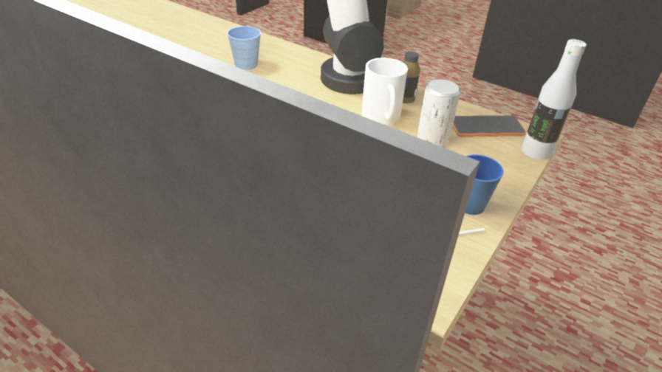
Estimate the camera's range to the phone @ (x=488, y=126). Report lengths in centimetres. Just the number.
106.9
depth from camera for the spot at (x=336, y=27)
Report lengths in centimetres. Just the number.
110.4
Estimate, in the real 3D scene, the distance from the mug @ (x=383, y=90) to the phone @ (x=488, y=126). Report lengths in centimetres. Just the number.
24.2
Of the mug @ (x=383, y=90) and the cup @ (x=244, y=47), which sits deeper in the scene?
cup
